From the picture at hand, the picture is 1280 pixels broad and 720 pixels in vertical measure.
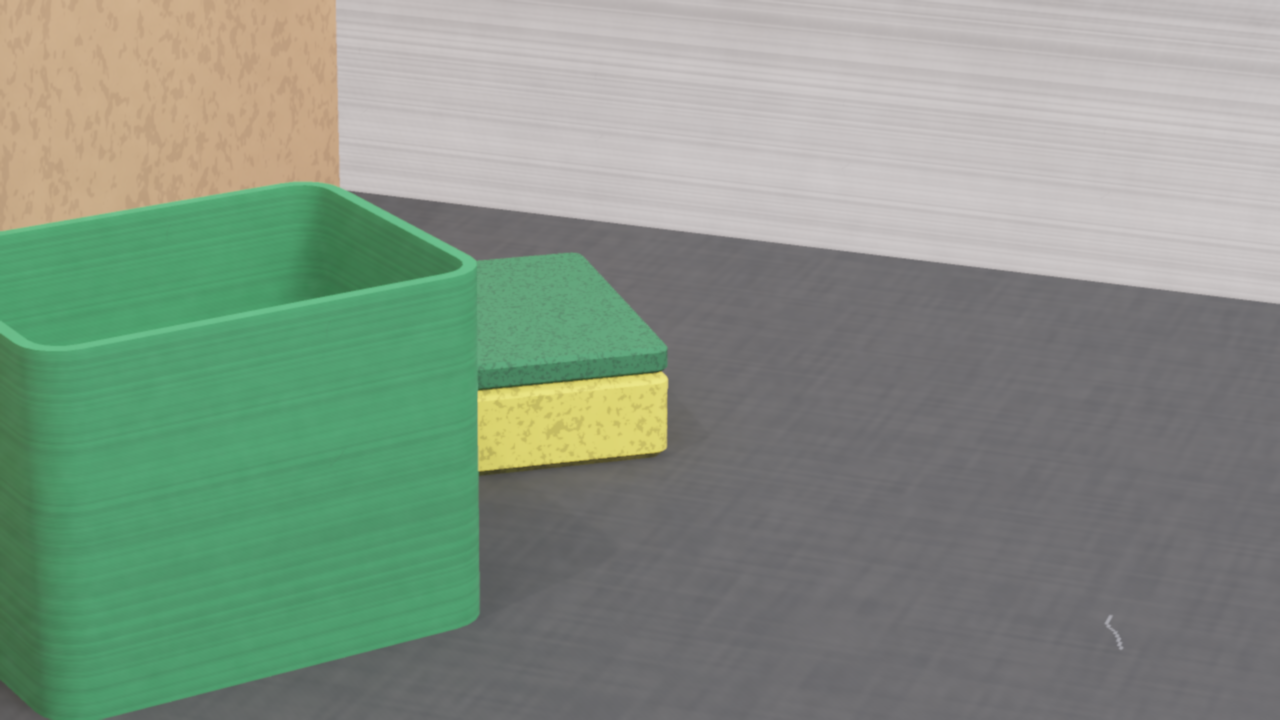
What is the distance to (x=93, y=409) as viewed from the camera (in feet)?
1.917

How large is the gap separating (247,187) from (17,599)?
0.221 meters

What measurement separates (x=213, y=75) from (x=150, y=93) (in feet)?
0.112

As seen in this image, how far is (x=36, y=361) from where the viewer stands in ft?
1.902

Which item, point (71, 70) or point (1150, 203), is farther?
point (1150, 203)

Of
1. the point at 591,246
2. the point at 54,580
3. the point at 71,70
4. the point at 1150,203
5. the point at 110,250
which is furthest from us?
the point at 1150,203

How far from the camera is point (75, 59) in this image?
711 millimetres

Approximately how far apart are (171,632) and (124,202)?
16.2cm

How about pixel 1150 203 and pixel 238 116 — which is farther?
pixel 1150 203

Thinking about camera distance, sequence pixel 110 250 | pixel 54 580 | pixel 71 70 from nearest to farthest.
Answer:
pixel 54 580 < pixel 110 250 < pixel 71 70

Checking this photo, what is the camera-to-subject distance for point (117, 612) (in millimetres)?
599

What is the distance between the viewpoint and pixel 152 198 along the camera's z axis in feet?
2.481

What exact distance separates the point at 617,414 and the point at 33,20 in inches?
5.77

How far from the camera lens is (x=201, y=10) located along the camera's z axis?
771 mm

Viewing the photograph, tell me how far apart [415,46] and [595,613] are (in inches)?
16.86

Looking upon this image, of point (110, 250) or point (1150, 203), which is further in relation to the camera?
point (1150, 203)

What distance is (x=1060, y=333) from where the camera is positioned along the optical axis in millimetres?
802

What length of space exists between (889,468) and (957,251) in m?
0.294

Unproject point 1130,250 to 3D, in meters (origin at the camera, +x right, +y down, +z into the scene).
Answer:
(0.143, -0.032, 0.987)

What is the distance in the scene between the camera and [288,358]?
60.3 cm

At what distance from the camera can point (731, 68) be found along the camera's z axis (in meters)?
1.012

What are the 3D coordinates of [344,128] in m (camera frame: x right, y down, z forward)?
(-0.093, -0.073, 1.065)

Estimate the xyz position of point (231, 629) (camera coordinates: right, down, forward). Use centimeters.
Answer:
(-7.4, 4.9, 61.3)
